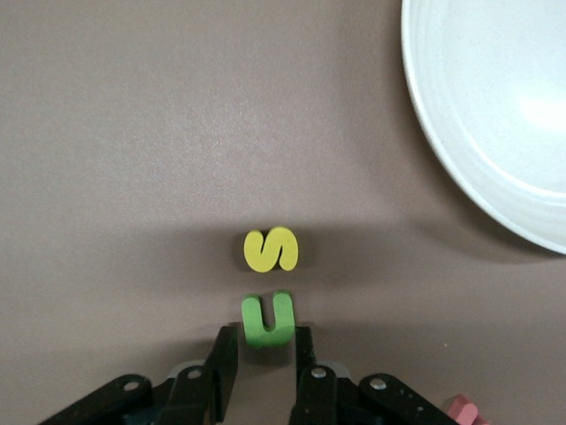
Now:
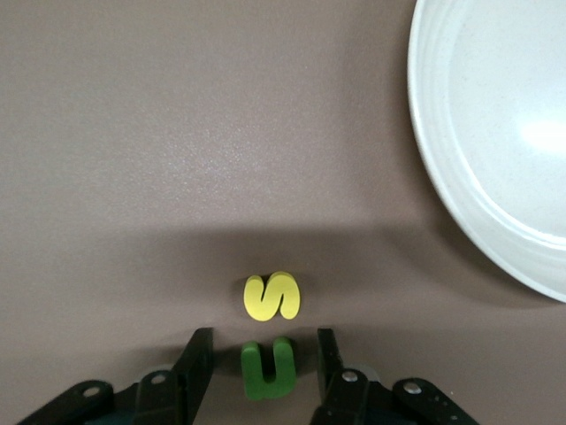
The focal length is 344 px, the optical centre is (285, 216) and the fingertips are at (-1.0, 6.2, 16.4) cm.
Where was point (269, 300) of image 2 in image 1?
[268, 252]
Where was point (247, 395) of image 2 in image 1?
[248, 342]
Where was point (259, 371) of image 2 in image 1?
[259, 320]
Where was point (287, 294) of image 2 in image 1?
[286, 246]
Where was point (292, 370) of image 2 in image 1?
[291, 320]
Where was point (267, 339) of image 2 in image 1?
[267, 289]
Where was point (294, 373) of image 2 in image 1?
[293, 323]
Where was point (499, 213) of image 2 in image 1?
[501, 177]
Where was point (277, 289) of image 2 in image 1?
[276, 241]
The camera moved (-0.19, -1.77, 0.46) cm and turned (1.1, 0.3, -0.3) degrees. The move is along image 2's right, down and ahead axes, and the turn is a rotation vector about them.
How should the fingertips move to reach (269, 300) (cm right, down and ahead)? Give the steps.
Same point in image 1: (268, 252)
Lens distortion: small
Without the rotation = (268, 252) rotated by (-1.1, -0.3, 0.3) degrees = (266, 259)
Parallax in y = 259 − 300 = -41 px
Pixels from centre = 259 − 216 = 43 px
Depth = (focal length × move down − pixels from centre × move ahead) ÷ parallax = (344 × (-1.77) − 43 × 0.46) ÷ (-41) = (-608.88 − 19.78) ÷ (-41) = -628.66 ÷ (-41) = 15.3 cm
Right of the camera = (x − centre x) × depth ÷ focal length = (269 − 285) × 15.3 ÷ 344 = -0.7 cm
Down from the camera = (y − centre y) × depth ÷ focal length = (300 − 216) × 15.3 ÷ 344 = 3.7 cm
Offset = (right, down, depth) − fingertips = (-0.7, 3.7, 15.3) − (-1.0, 6.2, 16.4) = (0.3, -2.5, -1.1) cm
Is that point where the fingertips would close? no
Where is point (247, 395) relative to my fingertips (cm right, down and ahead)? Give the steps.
Same point in image 1: (248, 342)
Lens distortion: small
Without the rotation = (248, 342) rotated by (-1.1, -0.3, 0.3) degrees = (245, 349)
Parallax in y = 349 − 395 = -46 px
Pixels from centre = 349 − 216 = 133 px
Depth = (focal length × move down − pixels from centre × move ahead) ÷ parallax = (344 × (-1.77) − 133 × 0.46) ÷ (-46) = (-608.88 − 61.18) ÷ (-46) = -670.06 ÷ (-46) = 14.6 cm
Right of the camera = (x − centre x) × depth ÷ focal length = (247 − 285) × 14.6 ÷ 344 = -1.6 cm
Down from the camera = (y − centre y) × depth ÷ focal length = (395 − 216) × 14.6 ÷ 344 = 7.6 cm
Offset = (right, down, depth) − fingertips = (-1.6, 7.6, 14.6) − (-1.0, 6.2, 16.4) = (-0.6, 1.4, -1.8) cm
Is that point where the fingertips would close? maybe
